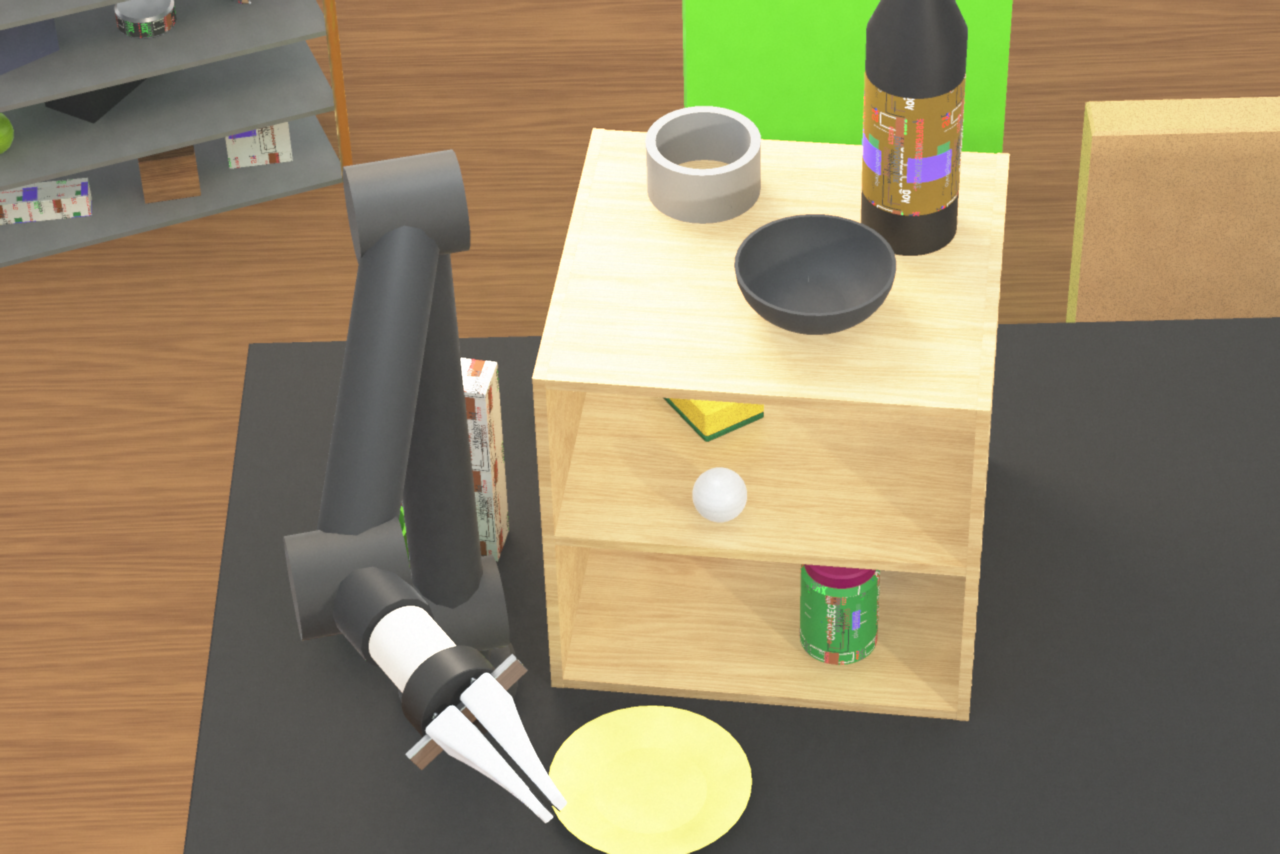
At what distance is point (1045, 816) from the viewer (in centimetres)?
240.6

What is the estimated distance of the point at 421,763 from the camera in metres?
2.052

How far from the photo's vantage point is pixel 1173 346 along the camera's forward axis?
2.822 metres

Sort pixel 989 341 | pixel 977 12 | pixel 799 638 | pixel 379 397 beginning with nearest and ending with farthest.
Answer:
pixel 379 397 → pixel 989 341 → pixel 799 638 → pixel 977 12

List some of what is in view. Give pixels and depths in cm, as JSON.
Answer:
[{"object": "plate", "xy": [651, 781], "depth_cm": 243.8}]

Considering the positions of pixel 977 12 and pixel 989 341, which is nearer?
pixel 989 341

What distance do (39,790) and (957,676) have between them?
1562 mm

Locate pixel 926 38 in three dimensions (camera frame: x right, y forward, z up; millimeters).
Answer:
(211, 2269, 286)

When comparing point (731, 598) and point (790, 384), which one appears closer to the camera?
point (790, 384)

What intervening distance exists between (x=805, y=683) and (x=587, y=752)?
0.626 ft

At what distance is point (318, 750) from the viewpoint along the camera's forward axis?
8.124 feet

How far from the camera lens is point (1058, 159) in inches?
180.48

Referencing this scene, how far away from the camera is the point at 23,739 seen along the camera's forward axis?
148.16 inches

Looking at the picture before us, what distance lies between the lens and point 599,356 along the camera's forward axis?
231.7 cm

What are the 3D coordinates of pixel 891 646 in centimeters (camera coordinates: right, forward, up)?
(20.7, 253.4, -18.1)

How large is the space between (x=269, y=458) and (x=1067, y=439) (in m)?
0.708

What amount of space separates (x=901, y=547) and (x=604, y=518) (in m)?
0.234

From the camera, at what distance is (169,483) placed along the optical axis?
4.101 metres
